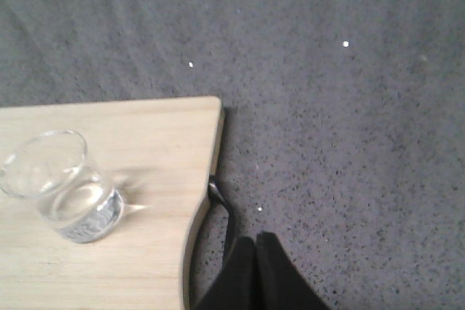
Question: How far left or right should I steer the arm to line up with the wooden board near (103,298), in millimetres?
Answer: 89mm to the left.

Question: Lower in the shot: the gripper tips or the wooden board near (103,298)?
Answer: The wooden board near (103,298).

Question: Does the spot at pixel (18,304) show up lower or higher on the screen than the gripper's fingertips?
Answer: Lower.

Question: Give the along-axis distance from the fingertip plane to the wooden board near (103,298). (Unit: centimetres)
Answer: Roughly 8.8cm.

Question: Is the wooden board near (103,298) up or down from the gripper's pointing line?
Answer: Down.

